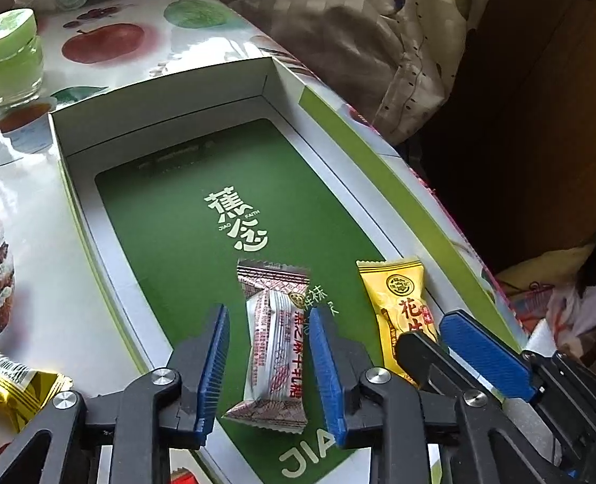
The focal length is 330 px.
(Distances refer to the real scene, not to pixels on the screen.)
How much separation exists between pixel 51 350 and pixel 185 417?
93mm

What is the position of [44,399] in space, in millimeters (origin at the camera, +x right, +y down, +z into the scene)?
(-99, 65, 91)

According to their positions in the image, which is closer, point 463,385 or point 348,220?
point 463,385

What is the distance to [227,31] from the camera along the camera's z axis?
26.9cm

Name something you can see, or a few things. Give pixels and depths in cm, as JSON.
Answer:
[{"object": "worktop", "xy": [2, 171], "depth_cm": 13.7}, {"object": "open box", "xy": [162, 203], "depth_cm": 15.8}, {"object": "silver-and-red candy", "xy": [274, 350], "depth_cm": 12.1}]

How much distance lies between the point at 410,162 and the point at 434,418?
0.671 metres

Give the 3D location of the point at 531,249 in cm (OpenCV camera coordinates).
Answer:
(62.7, 2.5, 71.7)

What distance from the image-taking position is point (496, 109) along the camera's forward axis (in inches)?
25.86

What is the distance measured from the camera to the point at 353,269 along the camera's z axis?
0.563 feet

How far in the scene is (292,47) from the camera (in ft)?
1.560

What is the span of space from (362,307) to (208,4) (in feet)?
1.183

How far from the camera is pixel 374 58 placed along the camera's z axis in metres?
0.490

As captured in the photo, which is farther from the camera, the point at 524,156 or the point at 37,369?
the point at 524,156

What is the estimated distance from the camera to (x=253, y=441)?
4.66 inches

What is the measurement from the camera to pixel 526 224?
705mm

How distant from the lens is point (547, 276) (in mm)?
657

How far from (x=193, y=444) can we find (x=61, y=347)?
93 millimetres
